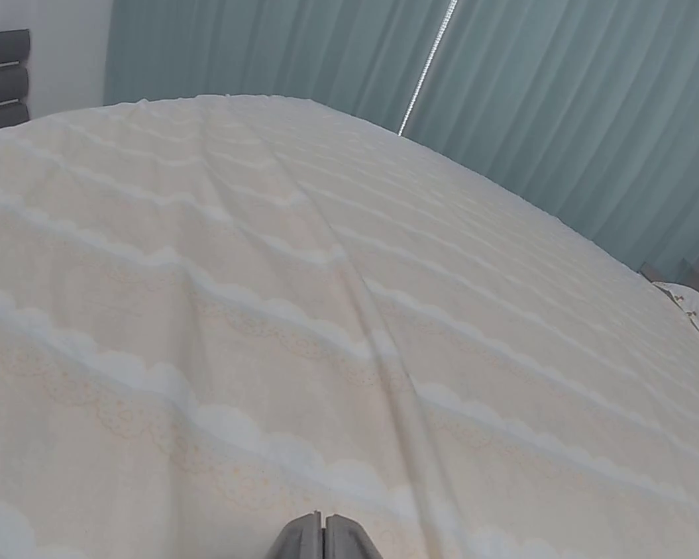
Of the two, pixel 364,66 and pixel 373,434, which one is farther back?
pixel 364,66
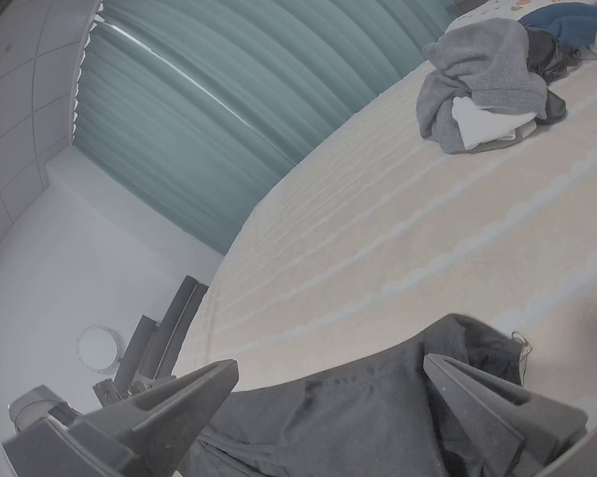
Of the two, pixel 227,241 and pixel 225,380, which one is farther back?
pixel 227,241
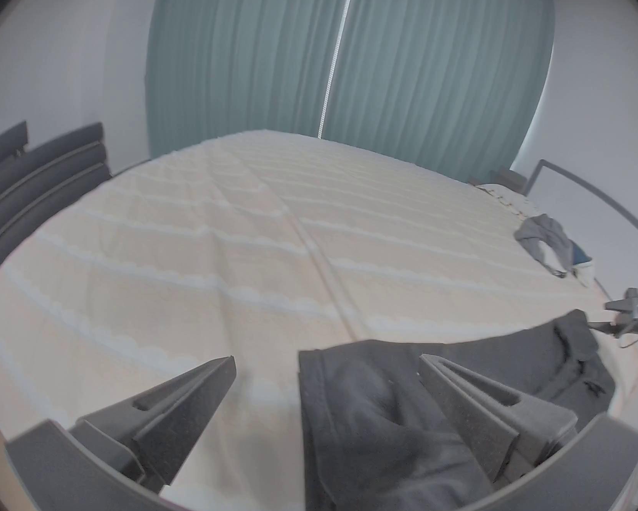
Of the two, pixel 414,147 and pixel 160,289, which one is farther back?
pixel 414,147
